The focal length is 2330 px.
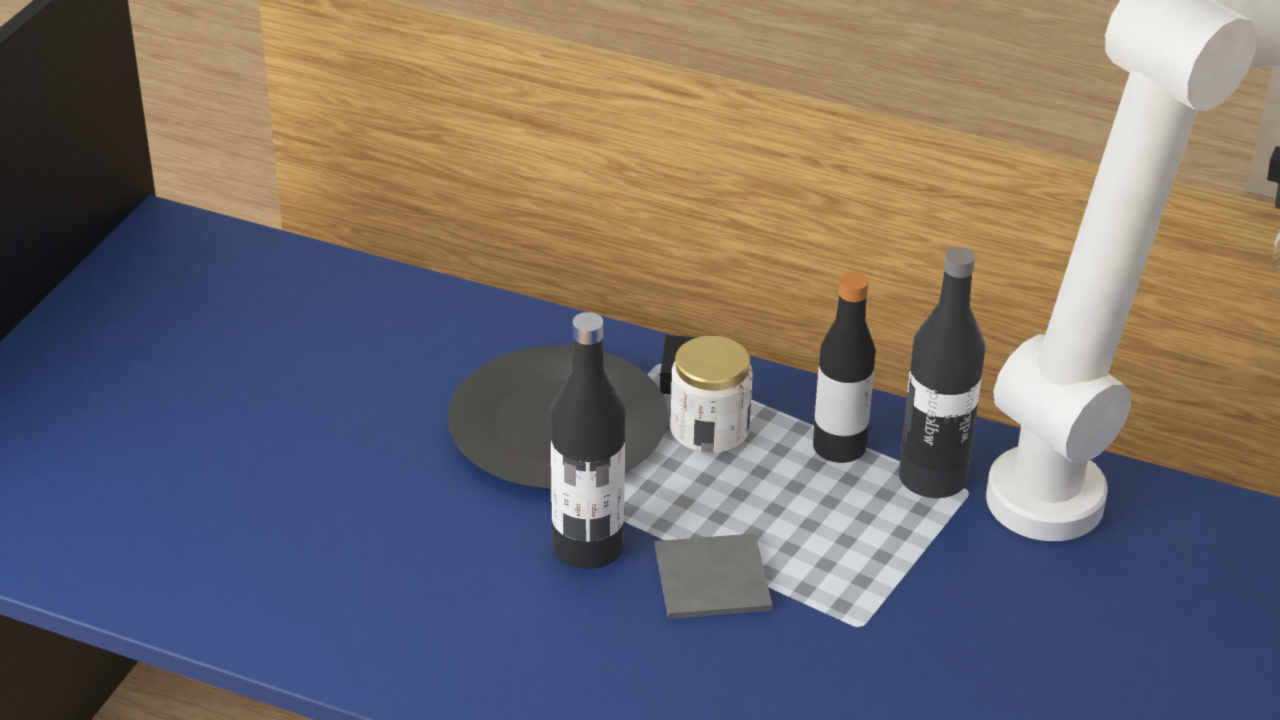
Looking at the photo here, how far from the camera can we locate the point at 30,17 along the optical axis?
262.7 centimetres

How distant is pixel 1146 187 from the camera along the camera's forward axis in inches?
89.67

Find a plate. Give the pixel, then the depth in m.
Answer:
(519,412), 2.641 m

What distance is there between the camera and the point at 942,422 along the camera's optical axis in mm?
2476

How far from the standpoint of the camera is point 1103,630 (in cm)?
239.3

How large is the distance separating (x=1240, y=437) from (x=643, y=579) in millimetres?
912

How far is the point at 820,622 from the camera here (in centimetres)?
239.6

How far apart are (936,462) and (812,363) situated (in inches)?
25.47

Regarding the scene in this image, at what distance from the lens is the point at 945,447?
2.498m

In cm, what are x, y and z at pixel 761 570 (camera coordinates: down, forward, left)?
(22.0, 244.2, -12.7)

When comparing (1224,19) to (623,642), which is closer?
(1224,19)

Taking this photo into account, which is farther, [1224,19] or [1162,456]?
[1162,456]

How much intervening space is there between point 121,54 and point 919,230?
39.76 inches

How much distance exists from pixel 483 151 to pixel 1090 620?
3.768ft

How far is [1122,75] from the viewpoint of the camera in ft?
14.776

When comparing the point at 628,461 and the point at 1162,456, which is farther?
the point at 1162,456

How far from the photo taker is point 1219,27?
2171 mm

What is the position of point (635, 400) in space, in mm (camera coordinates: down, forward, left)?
(46, 2651, 5)
